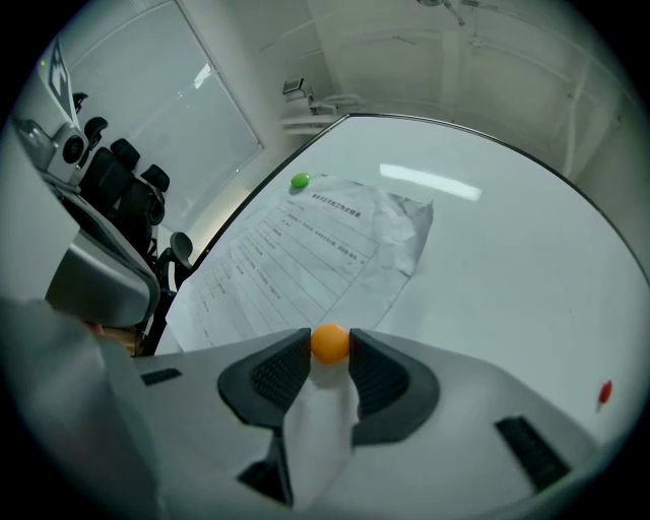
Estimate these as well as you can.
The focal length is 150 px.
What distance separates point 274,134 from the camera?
1.683 meters
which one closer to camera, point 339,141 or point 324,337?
point 324,337
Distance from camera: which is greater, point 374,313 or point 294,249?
point 294,249
